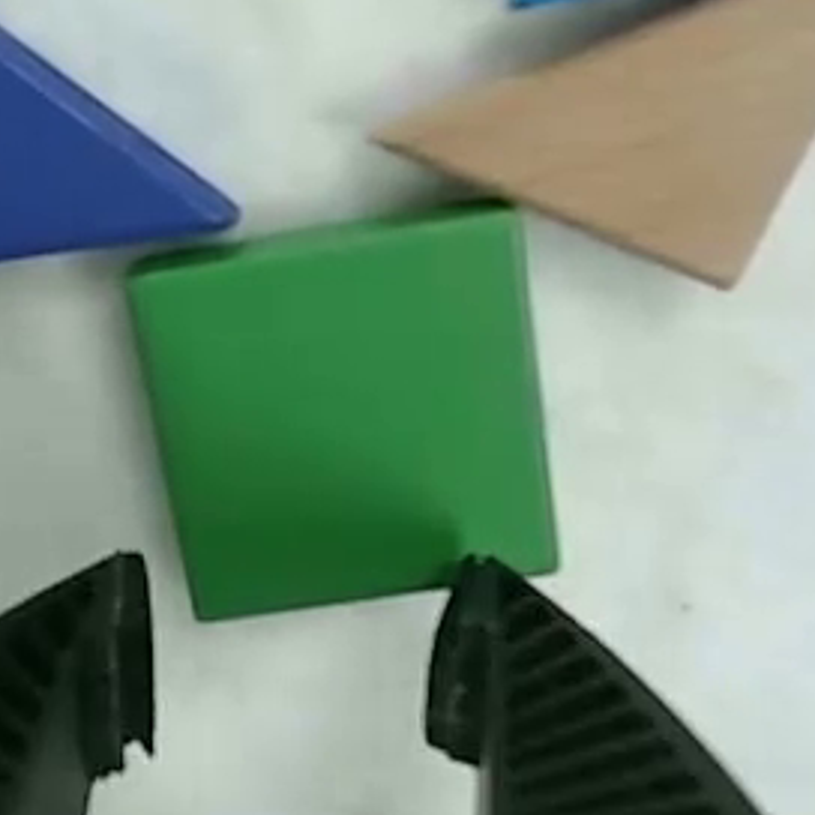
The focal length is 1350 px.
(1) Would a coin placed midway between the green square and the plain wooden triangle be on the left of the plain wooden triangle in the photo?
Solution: yes
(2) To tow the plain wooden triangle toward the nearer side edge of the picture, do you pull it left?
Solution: no
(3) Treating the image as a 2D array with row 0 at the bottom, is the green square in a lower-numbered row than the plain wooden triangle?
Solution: yes
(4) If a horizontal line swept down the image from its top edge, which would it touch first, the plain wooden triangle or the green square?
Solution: the plain wooden triangle
